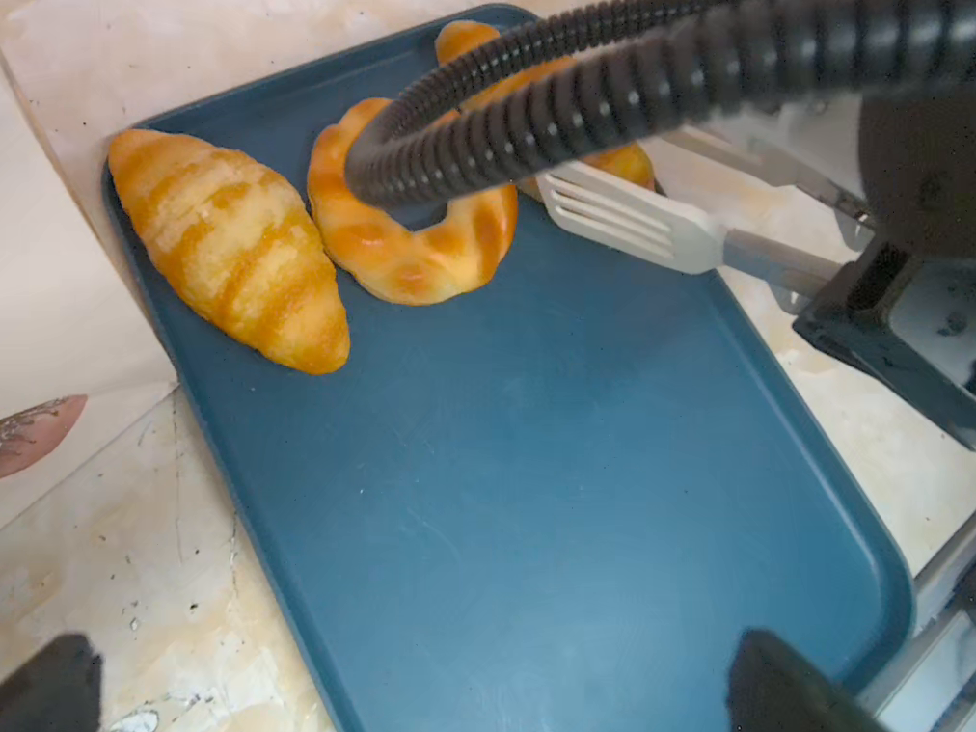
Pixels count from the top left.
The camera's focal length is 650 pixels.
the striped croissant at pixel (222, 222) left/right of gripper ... left
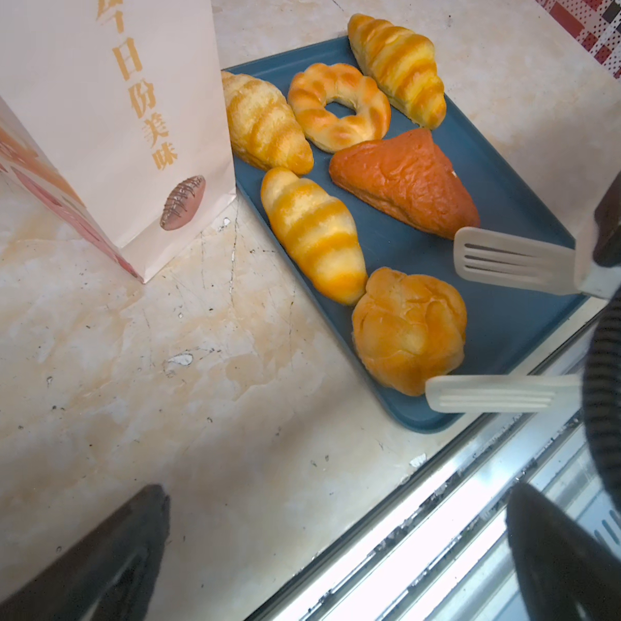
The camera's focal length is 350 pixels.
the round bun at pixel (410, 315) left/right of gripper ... right
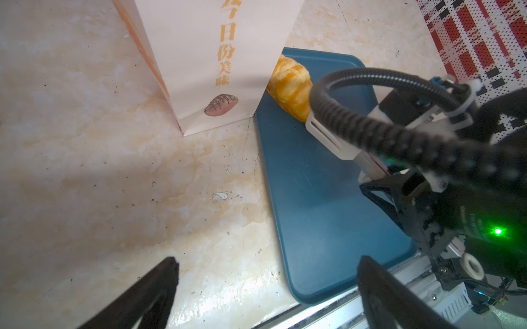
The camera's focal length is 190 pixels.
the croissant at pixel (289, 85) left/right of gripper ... right
